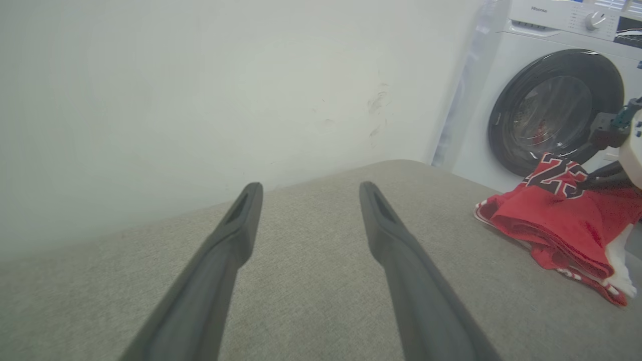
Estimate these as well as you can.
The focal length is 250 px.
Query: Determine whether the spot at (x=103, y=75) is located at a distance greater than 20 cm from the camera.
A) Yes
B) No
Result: A
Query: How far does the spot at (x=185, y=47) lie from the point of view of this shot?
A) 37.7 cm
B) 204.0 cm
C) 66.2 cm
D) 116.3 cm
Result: A
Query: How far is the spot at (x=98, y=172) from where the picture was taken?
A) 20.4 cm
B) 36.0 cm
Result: B
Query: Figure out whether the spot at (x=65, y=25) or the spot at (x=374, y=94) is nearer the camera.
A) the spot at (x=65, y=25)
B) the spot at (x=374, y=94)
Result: A
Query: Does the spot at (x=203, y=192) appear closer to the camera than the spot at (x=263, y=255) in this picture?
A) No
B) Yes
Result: A
